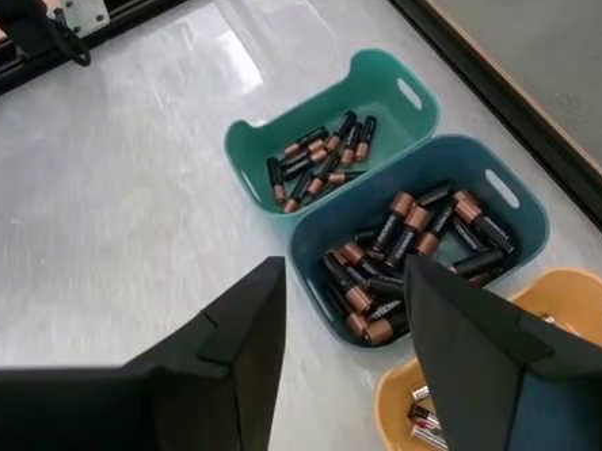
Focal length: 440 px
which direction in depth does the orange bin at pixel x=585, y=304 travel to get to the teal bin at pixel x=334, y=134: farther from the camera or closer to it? farther
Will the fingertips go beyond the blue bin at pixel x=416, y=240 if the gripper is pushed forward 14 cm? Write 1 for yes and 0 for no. 0
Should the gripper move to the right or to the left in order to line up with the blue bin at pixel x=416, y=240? right
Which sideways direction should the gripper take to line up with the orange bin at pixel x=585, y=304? right
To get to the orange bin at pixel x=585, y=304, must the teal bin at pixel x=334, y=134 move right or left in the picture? right
